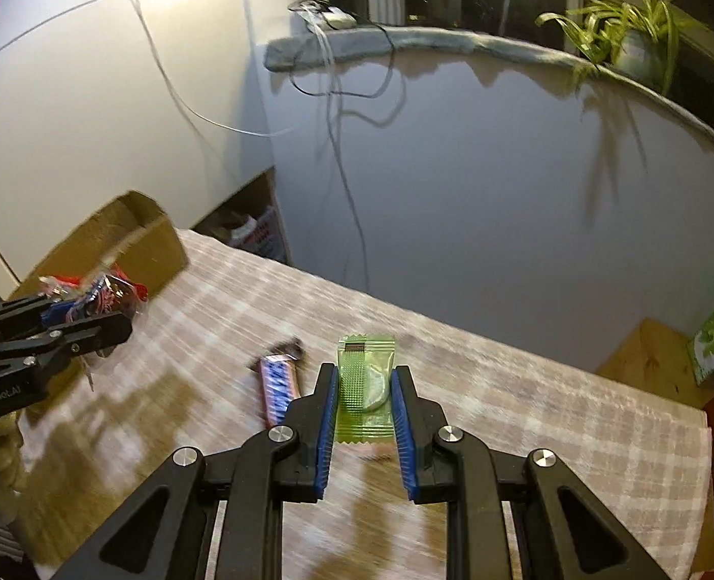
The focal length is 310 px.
<question>Can you tell how far pixel x=375, y=364 is from the camera, in inches?</question>
<answer>4.9</answer>
<question>which is nearer, pixel x=594, y=417 or pixel x=264, y=88</question>
<answer>pixel x=594, y=417</answer>
<question>How long would a straight line from pixel x=264, y=88 to pixel x=594, y=417 be, in inches?</question>
<answer>30.9</answer>
<question>In the actual world, pixel x=305, y=183 is how far from pixel x=375, y=364, in inches?</question>
<answer>27.0</answer>
<question>Compute the depth of pixel x=252, y=194 in camera coordinates. In inches, please.</question>
<answer>30.8</answer>
